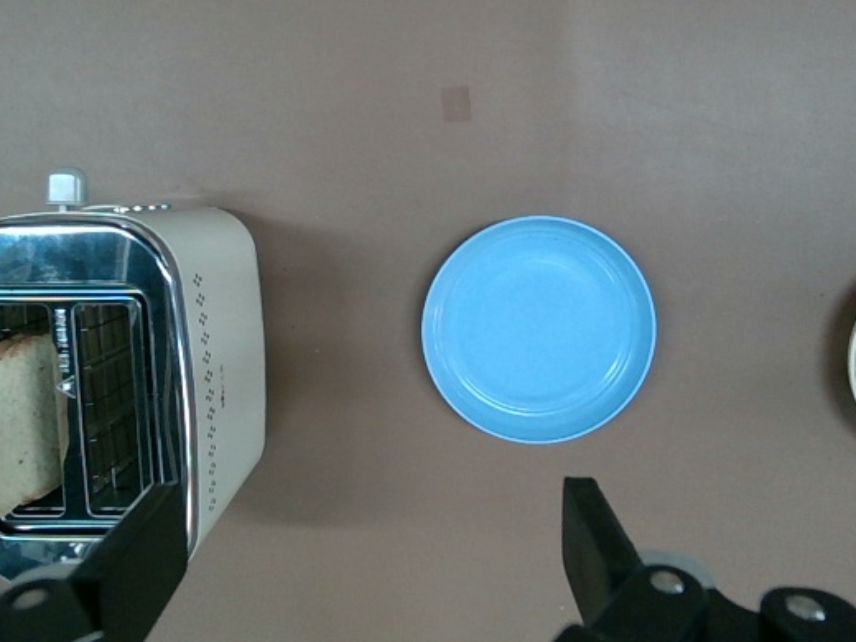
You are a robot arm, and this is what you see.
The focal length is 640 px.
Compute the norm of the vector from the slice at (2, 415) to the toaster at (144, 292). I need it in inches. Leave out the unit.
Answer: 4.4
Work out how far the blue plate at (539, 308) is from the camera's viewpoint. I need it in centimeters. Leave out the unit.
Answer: 55.4
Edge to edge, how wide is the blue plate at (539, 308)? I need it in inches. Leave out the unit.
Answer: 7.8
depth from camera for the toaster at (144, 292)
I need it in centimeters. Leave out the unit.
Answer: 39.0
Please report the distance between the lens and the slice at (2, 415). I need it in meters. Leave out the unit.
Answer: 0.382
